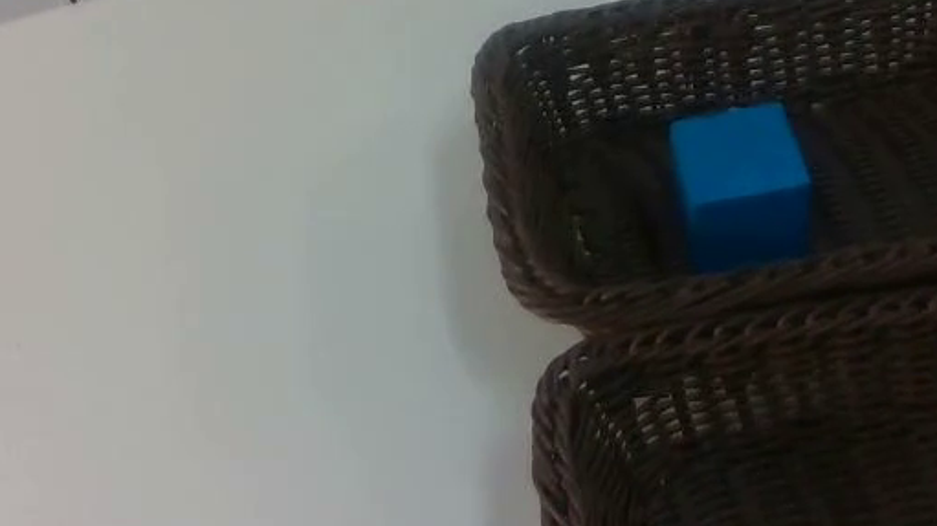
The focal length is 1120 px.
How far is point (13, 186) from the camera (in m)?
0.593
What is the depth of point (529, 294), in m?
0.427
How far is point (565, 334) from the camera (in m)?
0.497
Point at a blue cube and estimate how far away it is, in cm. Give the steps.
Position in the image: (741, 169)
Opposite edges: (683, 197), (808, 177)
Size in pixels = sqrt((808 - 683)^2 + (197 - 177)^2) = 127 px
Actual size: about 5.1 cm
Depth = focal length * actual size / size in pixels = 1120 * 5.1 / 127 = 45.0 cm
